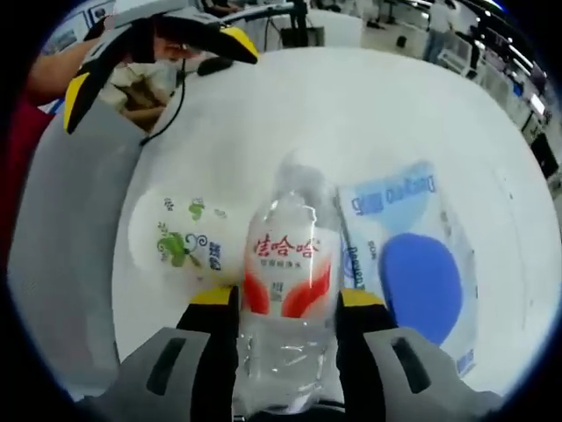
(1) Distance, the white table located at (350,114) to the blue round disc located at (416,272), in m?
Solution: The distance is about 0.196 metres.
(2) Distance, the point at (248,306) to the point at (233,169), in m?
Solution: The distance is about 0.142 metres.
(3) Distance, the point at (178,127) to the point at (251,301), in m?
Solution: The distance is about 0.282 metres.
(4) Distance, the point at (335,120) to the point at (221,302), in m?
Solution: The distance is about 0.219 metres.
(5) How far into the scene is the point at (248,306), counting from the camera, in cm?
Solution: The point at (248,306) sits about 8.1 centimetres away.
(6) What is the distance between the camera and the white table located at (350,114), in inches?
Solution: Somewhere near 8.2 inches.
